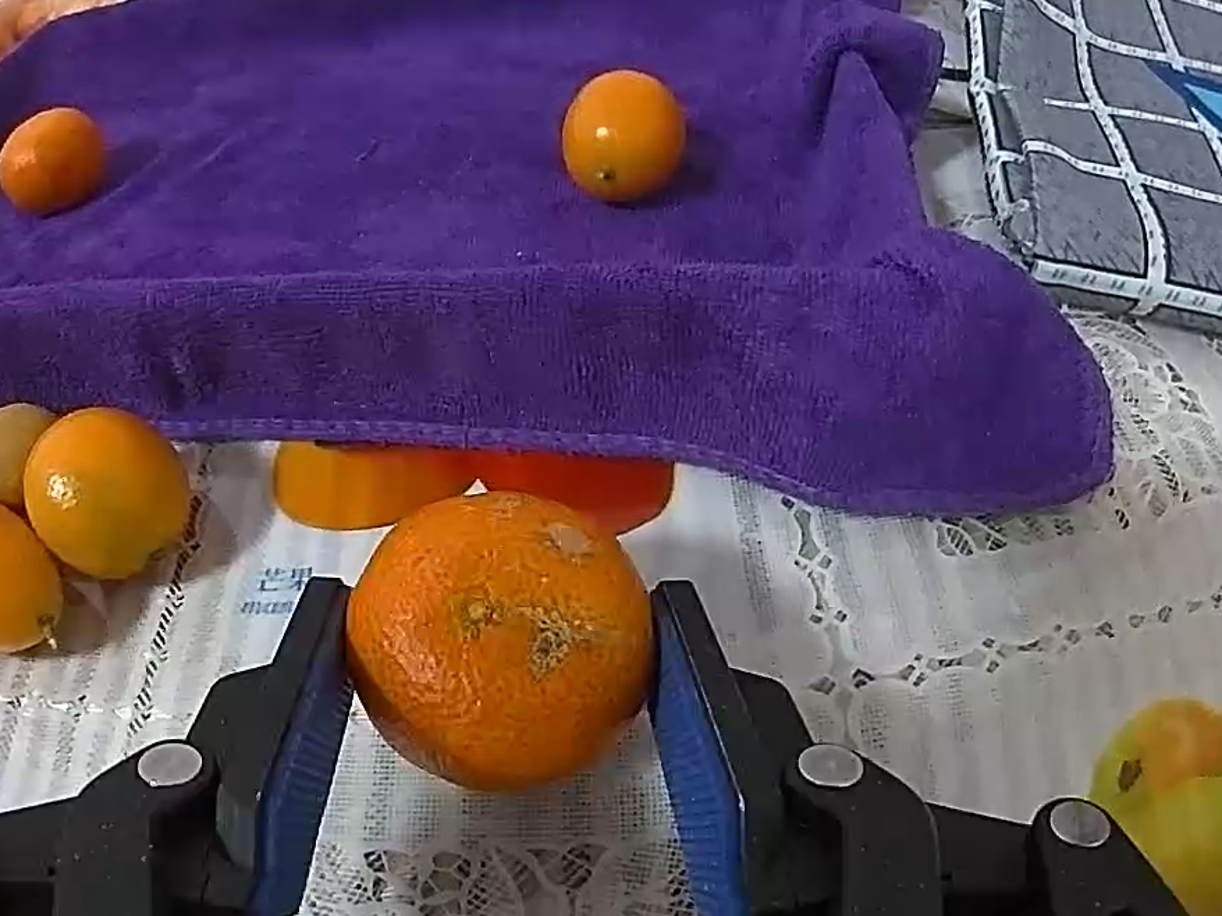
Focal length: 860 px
Width of the orange fruit at (494,620) greater than 20 millimetres? (yes/no) -> Yes.
Which is farther out, the cloth at (1151,11) or the orange fruit at (494,620)? Reply in plain English. -> Seen from the camera, of the cloth at (1151,11) and the orange fruit at (494,620) the further one is the cloth.
distance from camera to the purple towel at (340,231)? Reply in plain English. -> The image puts the purple towel at (340,231) at a depth of 226 millimetres.
